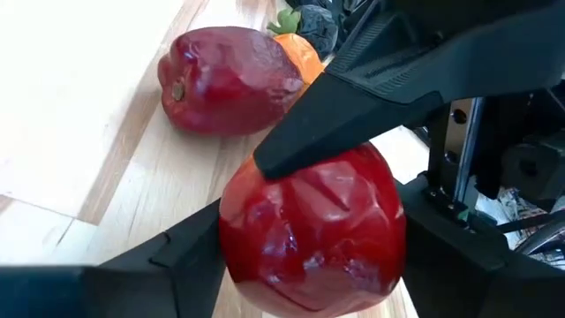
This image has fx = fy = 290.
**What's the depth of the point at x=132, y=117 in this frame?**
14.4cm

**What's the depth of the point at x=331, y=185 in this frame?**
7.6cm

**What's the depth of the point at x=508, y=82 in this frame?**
7.2cm

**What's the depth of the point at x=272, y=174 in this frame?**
7.7cm

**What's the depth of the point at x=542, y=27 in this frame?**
6.3cm

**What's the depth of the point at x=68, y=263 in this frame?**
10.0cm

